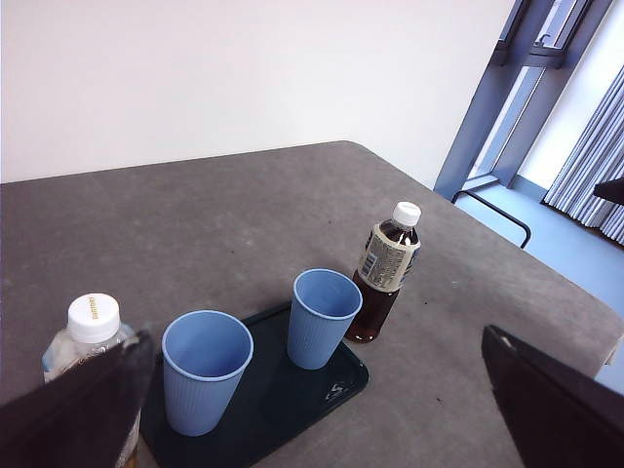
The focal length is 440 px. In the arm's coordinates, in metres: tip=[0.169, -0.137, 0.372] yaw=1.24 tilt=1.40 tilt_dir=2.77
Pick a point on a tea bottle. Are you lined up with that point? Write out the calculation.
Tea bottle: pixel (384, 268)
Where the gripper would land if lowered vertically: below the picture
Offset right in the picture ≈ 0.128 m
Offset up in the picture ≈ 0.362 m
Picture right, in the arm's axes = (cos(yaw), sin(yaw)) = (cos(1.24), sin(1.24)) = (0.325, 0.946)
Picture up, in the arm's axes = (-sin(yaw), cos(yaw)) = (-0.946, 0.325)
Move = offset right * picture right + offset up * picture up = 0.128 * (0.325, 0.946) + 0.362 * (-0.946, 0.325) = (-0.301, 0.239) m
Target = tip + move = (0.169, -0.137) + (-0.301, 0.239) = (-0.132, 0.102) m
Length of the move = sqrt((-0.301)^2 + 0.239^2) = 0.384 m
Lined up (within 0.02 m)? 0.384 >= 0.02, so no
